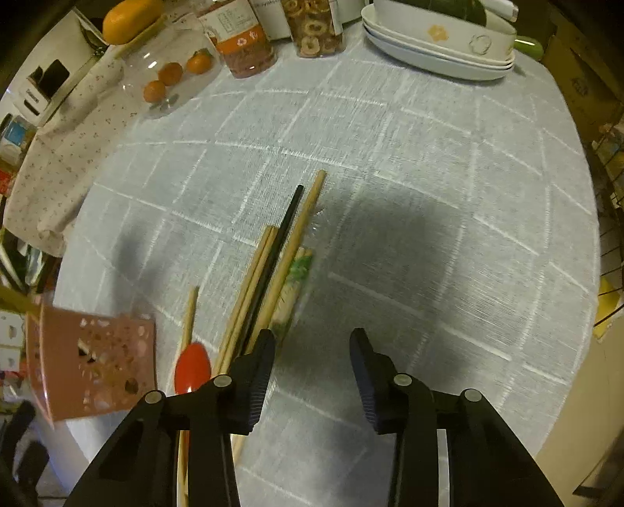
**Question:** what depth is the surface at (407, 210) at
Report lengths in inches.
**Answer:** Roughly 5.2 inches.

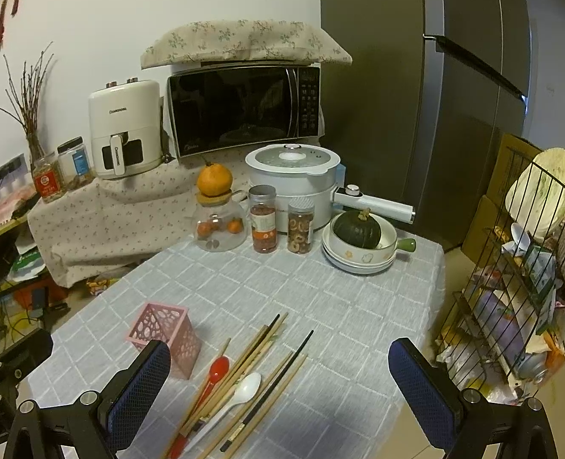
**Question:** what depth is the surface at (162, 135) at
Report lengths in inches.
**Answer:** Roughly 29.5 inches.

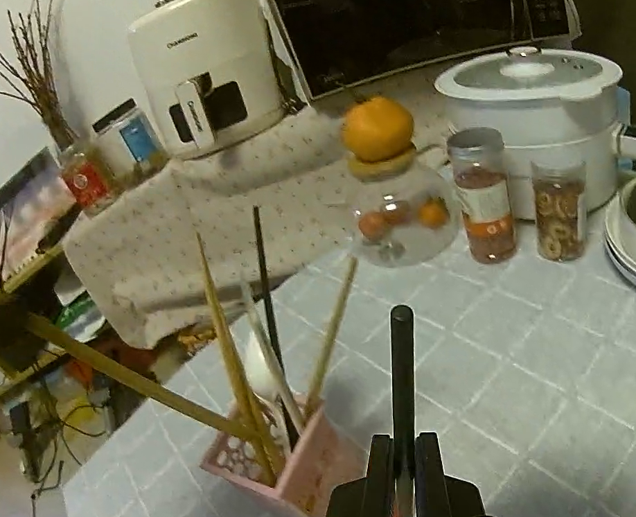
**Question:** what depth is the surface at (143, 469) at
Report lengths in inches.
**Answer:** Roughly 16.9 inches.

